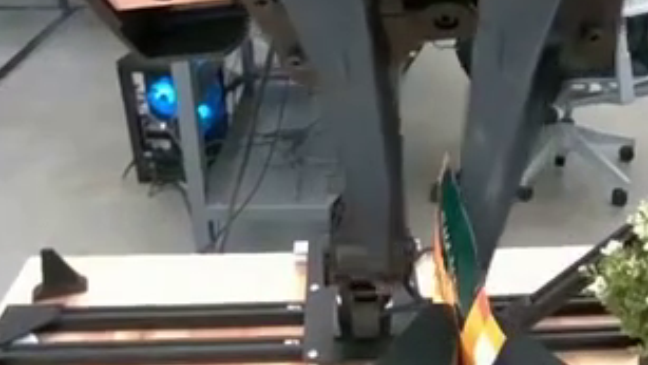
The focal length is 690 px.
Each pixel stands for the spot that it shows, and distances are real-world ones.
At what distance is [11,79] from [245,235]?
223.8 centimetres

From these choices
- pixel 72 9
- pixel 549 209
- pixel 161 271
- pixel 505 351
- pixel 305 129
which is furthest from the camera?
pixel 72 9

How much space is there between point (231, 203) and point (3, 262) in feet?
2.580

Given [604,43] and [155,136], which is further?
[155,136]

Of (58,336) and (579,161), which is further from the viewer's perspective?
(579,161)

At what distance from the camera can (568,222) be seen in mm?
2458

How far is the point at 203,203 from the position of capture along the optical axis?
85.86 inches

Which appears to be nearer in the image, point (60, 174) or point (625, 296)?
point (625, 296)

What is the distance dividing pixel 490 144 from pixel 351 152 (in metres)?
0.029

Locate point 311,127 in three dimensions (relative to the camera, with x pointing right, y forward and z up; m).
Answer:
(-0.043, 2.769, 0.216)

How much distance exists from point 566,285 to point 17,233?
2.275 m

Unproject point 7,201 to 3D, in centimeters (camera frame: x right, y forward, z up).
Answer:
(-118.7, 271.4, -7.6)

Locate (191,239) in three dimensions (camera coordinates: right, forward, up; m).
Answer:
(-0.454, 2.426, -0.200)

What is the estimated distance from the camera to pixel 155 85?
2506 millimetres

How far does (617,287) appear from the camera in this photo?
0.585 meters

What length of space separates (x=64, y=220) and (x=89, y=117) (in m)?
0.938

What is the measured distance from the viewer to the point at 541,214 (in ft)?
8.236

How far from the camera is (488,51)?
0.462ft

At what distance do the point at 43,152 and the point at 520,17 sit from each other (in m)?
3.171

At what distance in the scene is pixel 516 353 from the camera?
0.268 feet

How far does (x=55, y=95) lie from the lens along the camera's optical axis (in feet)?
11.791

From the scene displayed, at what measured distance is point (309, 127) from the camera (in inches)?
109.02

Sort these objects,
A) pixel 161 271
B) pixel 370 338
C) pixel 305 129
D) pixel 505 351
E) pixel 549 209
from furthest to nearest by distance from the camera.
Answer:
1. pixel 305 129
2. pixel 549 209
3. pixel 161 271
4. pixel 370 338
5. pixel 505 351
